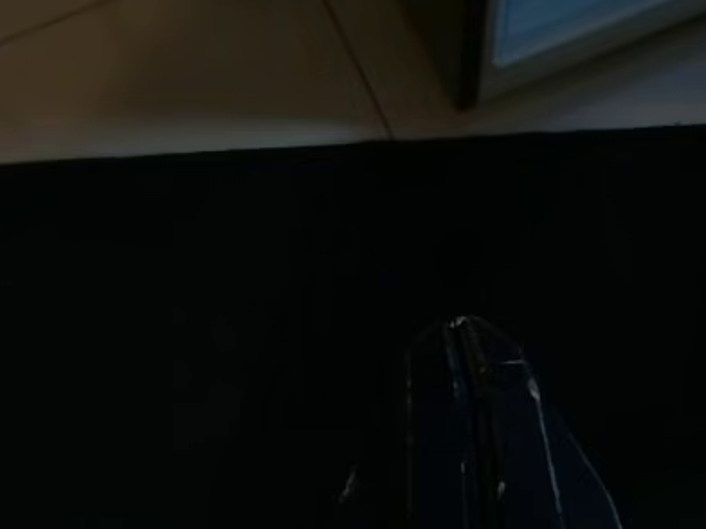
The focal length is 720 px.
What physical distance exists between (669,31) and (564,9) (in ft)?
0.531

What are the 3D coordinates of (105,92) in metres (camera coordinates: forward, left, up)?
(0.871, 0.291, 0.203)

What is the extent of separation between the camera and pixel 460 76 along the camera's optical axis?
697mm

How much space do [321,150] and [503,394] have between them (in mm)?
734

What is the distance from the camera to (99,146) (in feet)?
2.800

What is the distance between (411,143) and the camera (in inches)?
30.54

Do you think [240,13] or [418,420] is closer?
[418,420]

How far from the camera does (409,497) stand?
0.070m

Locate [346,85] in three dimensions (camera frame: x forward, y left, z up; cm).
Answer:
(81.6, 0.6, 20.2)

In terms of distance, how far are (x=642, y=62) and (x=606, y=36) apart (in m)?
0.060

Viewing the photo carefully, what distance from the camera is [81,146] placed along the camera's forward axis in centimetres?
85.8

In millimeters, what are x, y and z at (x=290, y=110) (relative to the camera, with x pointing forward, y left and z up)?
(821, 69, 174)

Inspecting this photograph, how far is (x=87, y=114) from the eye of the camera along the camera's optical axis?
34.19 inches

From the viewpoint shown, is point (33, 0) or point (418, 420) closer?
point (418, 420)

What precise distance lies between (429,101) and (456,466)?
0.746 m

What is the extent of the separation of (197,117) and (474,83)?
328 mm

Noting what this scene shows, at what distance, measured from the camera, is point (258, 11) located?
0.863 m

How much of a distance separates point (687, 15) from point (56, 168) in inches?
28.33

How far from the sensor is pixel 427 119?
0.780 meters

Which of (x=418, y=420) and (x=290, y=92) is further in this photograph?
(x=290, y=92)

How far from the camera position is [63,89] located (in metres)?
0.884
